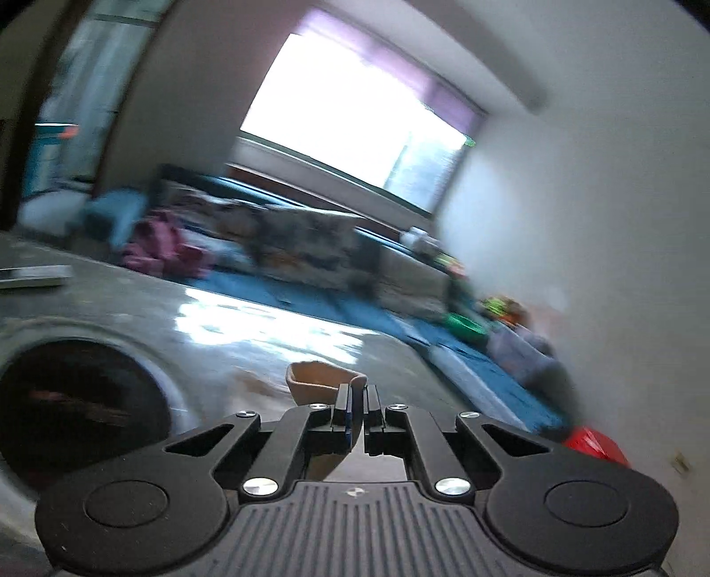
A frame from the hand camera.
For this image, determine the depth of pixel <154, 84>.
Approx. 117.1 centimetres
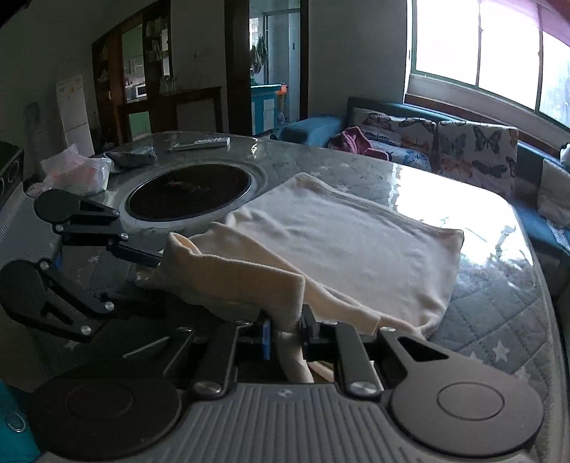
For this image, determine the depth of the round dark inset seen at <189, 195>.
Approx. 41.1 centimetres
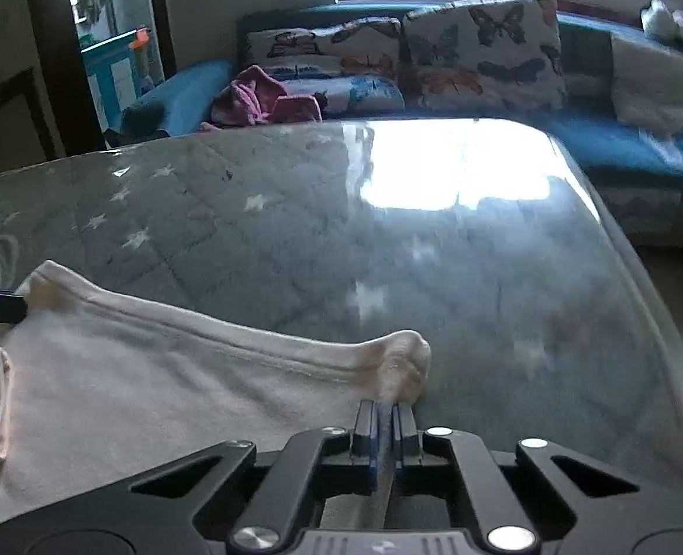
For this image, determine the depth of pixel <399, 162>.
Approx. 35.1 centimetres
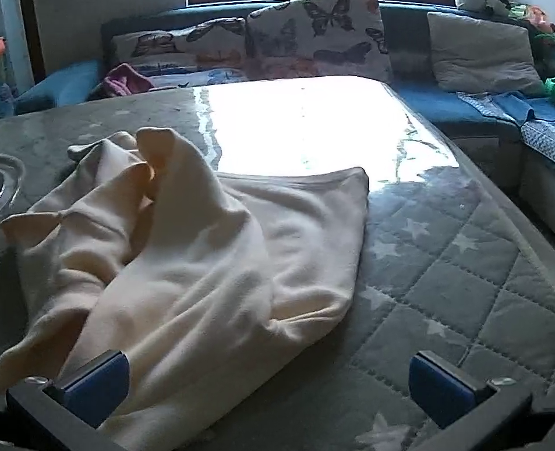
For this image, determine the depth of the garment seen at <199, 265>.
Approx. 24.7 centimetres
